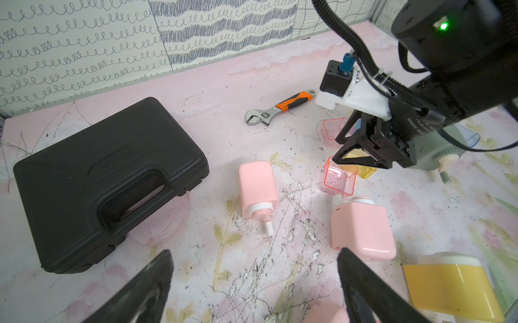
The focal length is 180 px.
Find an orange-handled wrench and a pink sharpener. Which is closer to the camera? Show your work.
Orange-handled wrench: pixel (280, 108), depth ~ 43.0 cm
Pink sharpener: pixel (258, 184), depth ~ 26.2 cm
Comparison: 26.2 < 43.0
Closer: pink sharpener
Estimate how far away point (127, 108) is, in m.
0.34
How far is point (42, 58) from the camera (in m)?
0.38
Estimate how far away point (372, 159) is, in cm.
26.4
